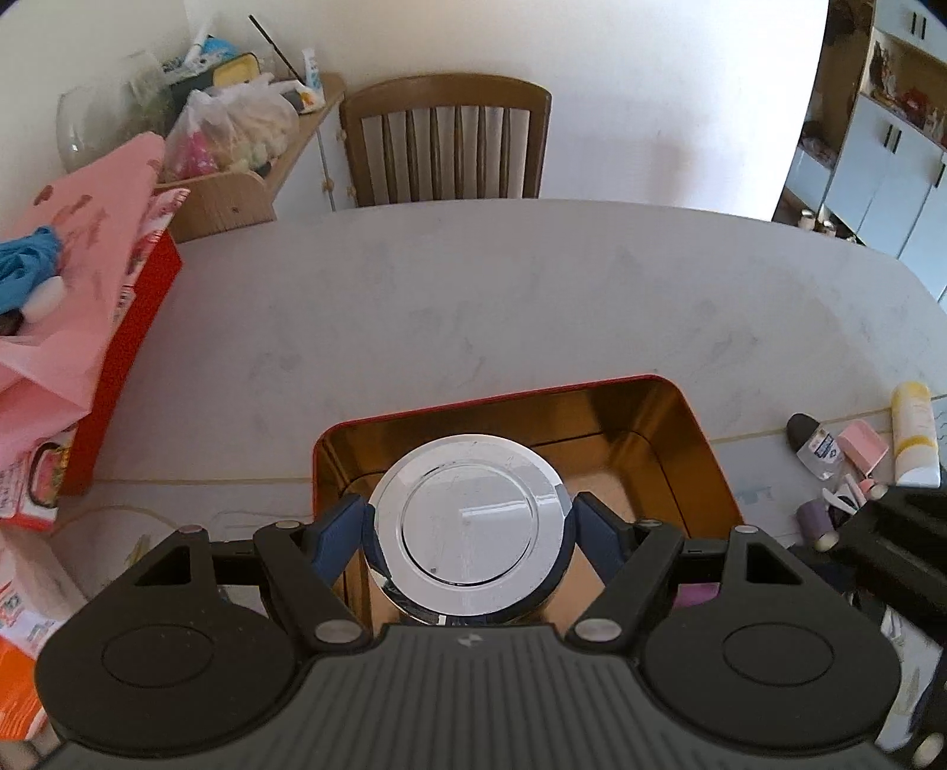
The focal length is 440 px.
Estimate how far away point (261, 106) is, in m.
0.46
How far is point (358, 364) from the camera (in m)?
0.30
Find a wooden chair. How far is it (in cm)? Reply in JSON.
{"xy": [444, 143], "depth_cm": 89.2}
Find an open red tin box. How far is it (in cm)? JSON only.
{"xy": [680, 409], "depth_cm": 20.4}
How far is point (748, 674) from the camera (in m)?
0.04
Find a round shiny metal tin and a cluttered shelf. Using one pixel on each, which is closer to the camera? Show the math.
Round shiny metal tin: pixel (470, 522), depth ≈ 13.7 cm
Cluttered shelf: pixel (228, 198), depth ≈ 40.8 cm
Depths: 13.7 < 40.8
Answer: round shiny metal tin
